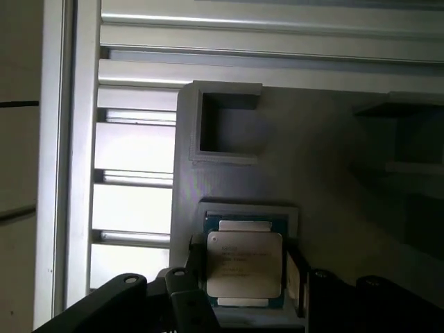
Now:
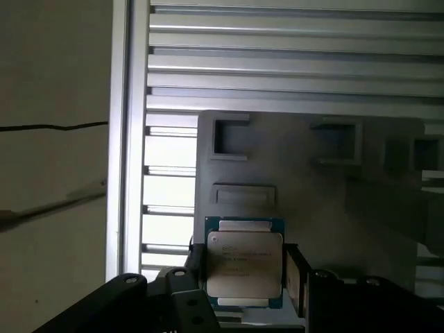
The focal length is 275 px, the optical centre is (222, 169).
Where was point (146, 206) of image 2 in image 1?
[98, 231]
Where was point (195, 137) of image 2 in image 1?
[173, 126]
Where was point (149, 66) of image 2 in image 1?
[103, 14]
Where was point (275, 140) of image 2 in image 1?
[299, 132]
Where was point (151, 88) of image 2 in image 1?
[107, 49]
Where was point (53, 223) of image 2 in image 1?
[31, 226]
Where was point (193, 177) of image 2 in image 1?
[169, 188]
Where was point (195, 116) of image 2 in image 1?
[174, 94]
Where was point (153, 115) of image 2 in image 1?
[110, 91]
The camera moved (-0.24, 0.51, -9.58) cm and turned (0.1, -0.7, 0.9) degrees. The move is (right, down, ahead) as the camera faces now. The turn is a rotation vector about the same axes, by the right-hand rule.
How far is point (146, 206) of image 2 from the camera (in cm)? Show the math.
In image 1: (98, 231)
Lens distortion: small
With the camera's turn undone = (98, 231) rotated by (-0.1, 0.7, -0.9) degrees = (103, 233)
Shift in x = 103 − 146 = -43 px
Pixels from centre = 103 − 222 = -119 px
Depth = (focal length × move right − pixels from centre × move ahead) / shift = (275 × (-0.24) − (-119) × (-9.58)) / (-43) = (-66 − 1140.02) / (-43) = -1206.02 / (-43) = 28.0 cm
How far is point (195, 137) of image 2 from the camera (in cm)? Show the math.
In image 1: (173, 126)
Lens distortion: small
With the camera's turn undone = (173, 126) rotated by (-0.1, 0.7, -0.9) degrees = (176, 127)
Shift in x = 176 − 195 = -19 px
Pixels from centre = 176 − 222 = -46 px
Depth = (focal length × move right − pixels from centre × move ahead) / shift = (275 × (-0.24) − (-46) × (-9.58)) / (-19) = (-66 − 440.68) / (-19) = -506.68 / (-19) = 26.7 cm
